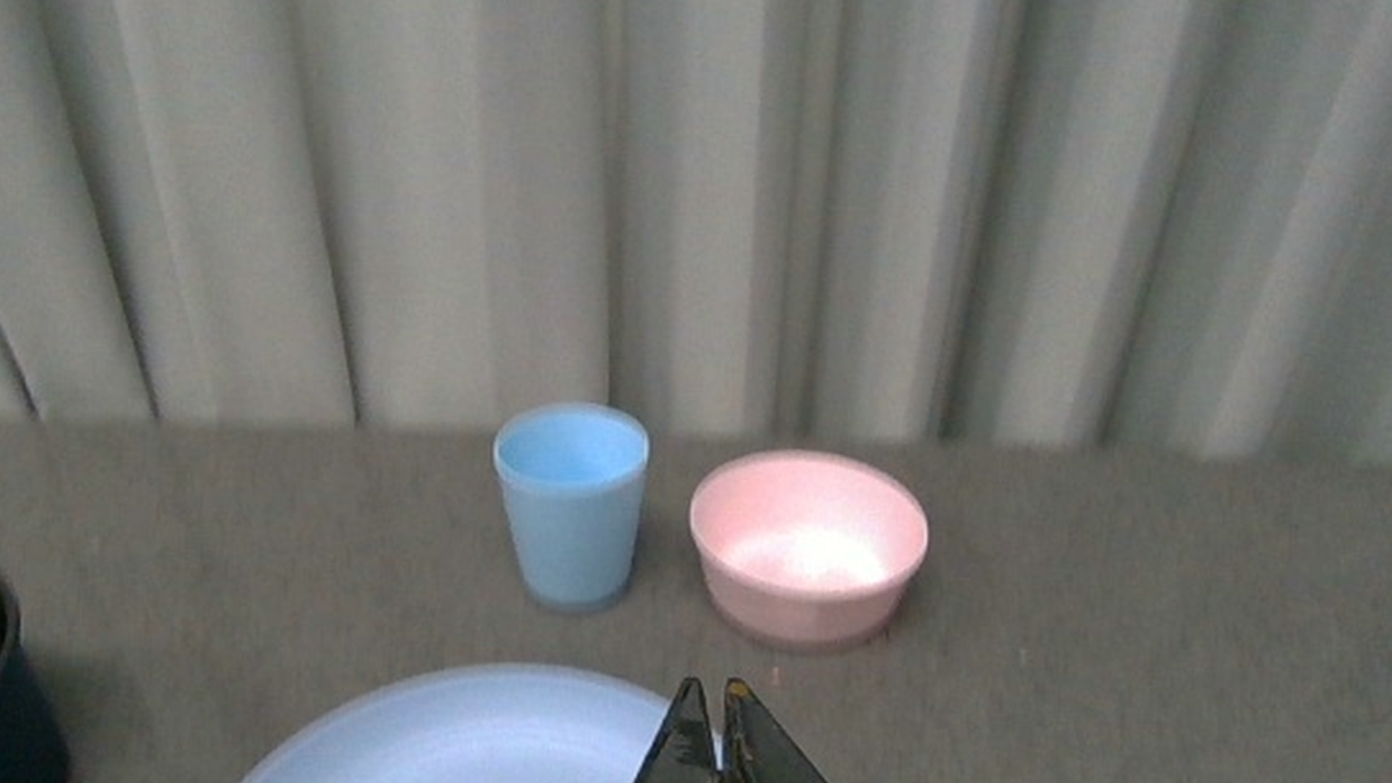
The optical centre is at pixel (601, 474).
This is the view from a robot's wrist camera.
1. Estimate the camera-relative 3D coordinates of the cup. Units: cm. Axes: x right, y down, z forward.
(-1.8, -0.7, 54.9)
